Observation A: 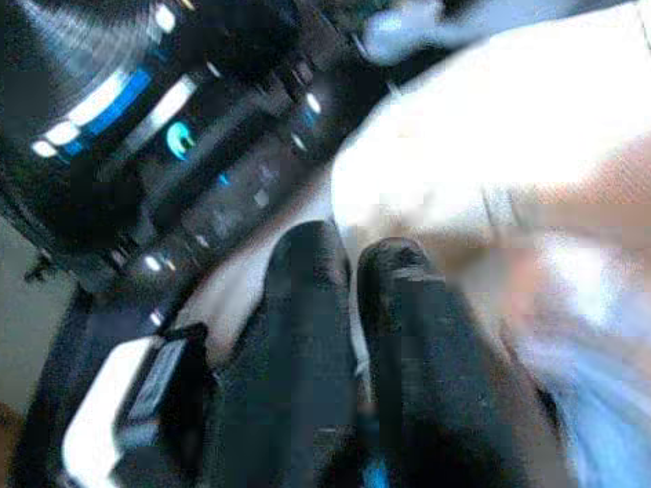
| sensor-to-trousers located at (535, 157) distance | 10.2 centimetres |
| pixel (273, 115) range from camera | 66.0 centimetres |
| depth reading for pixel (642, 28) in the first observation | 10.2 centimetres |
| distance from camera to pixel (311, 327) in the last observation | 6.5 centimetres |
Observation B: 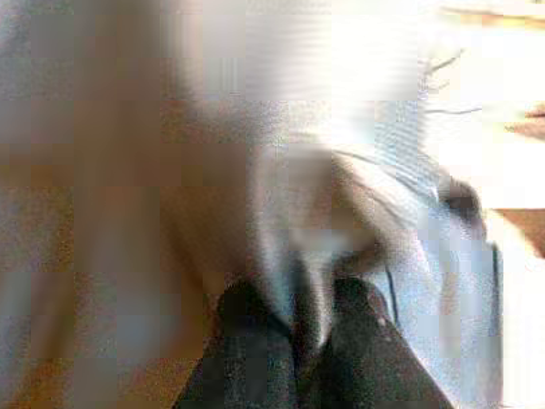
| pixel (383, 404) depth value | 6.1 centimetres |
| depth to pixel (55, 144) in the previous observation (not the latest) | 65.8 centimetres |
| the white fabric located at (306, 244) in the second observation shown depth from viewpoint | 7.5 centimetres |
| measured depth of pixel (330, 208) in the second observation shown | 7.7 centimetres |
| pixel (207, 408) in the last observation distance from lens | 6.1 centimetres |
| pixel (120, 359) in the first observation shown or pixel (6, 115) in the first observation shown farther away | Pixel (6, 115) in the first observation shown |
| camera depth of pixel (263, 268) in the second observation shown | 7.4 centimetres |
